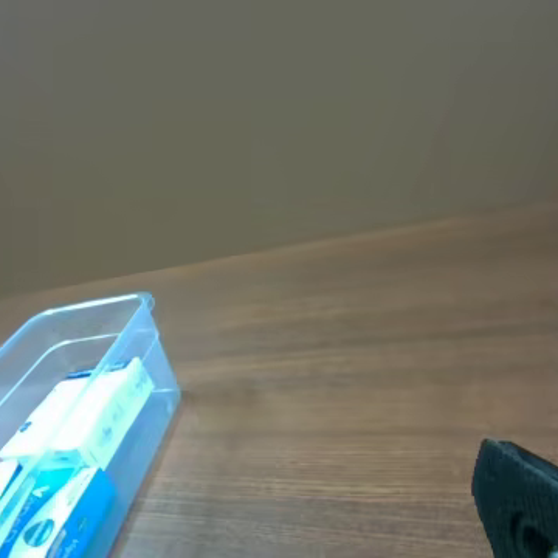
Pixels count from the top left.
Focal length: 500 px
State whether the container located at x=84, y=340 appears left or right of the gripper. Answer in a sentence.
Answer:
To reach the container located at x=84, y=340, the hand has to go left.
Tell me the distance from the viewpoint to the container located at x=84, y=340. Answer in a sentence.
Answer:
The camera is separated from the container located at x=84, y=340 by 0.451 metres.
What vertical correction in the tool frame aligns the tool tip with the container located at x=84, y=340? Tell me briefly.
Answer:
Shift 0.168 metres down.
